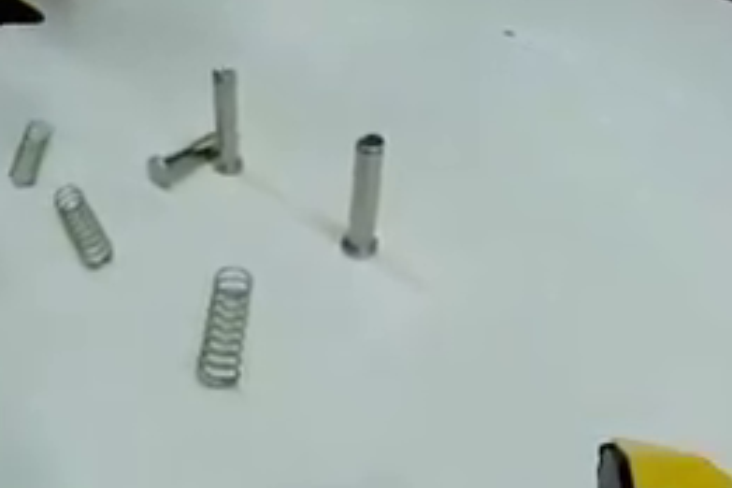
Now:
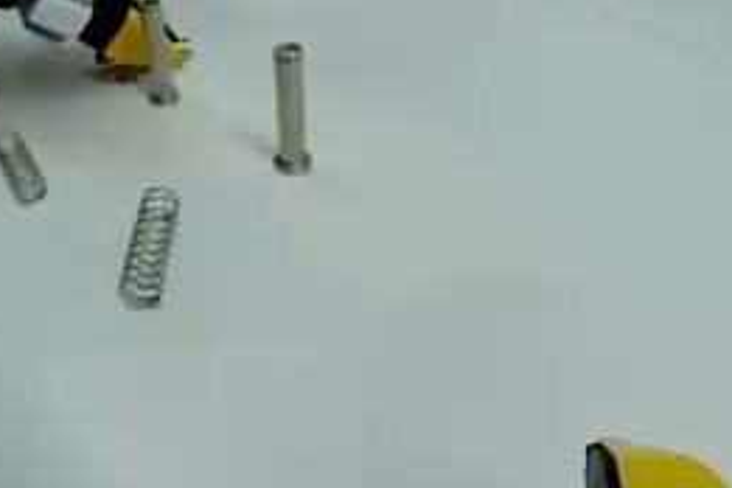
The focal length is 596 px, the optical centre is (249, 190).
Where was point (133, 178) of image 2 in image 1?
[199, 249]
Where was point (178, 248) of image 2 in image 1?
[250, 328]
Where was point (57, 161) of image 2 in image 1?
[119, 223]
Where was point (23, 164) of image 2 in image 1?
[86, 223]
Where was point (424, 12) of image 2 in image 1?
[478, 90]
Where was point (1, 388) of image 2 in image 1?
[74, 461]
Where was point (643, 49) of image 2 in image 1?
[683, 137]
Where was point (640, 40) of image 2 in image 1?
[681, 128]
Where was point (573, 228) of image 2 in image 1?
[619, 325]
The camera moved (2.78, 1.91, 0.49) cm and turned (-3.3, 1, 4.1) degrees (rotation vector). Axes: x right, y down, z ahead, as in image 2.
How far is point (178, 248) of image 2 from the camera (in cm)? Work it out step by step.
In image 1: (250, 328)
Lens distortion: small
Corrected for the turn = (250, 328) rotated by (3.3, -1, -4.1) degrees = (248, 292)
Parallax in x = 248 - 178 = 70 px
Pixels from centre = 248 - 249 = -1 px
Depth = (focal length * move right - pixels from centre * move ahead) / parallax = (596 * 2.78 - (-1) * 0.49) / 70 = (1656.88 - (-0.49)) / 70 = 1657.37 / 70 = 23.7 cm
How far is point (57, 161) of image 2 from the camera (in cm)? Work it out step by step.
In image 1: (119, 223)
Lens distortion: too large to triangulate
Depth ≈ 28.6 cm
